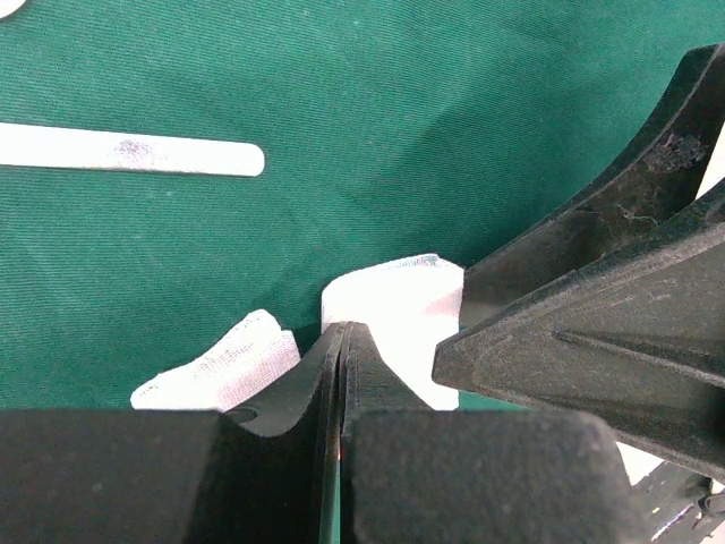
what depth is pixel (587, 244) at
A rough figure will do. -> Around 6 inches.
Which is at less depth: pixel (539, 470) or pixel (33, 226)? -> Pixel (539, 470).
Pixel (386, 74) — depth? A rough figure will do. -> Around 5 inches.
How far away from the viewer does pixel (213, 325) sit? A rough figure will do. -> Around 5 inches.
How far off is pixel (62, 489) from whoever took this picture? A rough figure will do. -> Around 1 inch.
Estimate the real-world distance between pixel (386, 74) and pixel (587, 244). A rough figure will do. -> Around 3 inches.
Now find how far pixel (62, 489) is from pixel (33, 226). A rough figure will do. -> Around 4 inches.
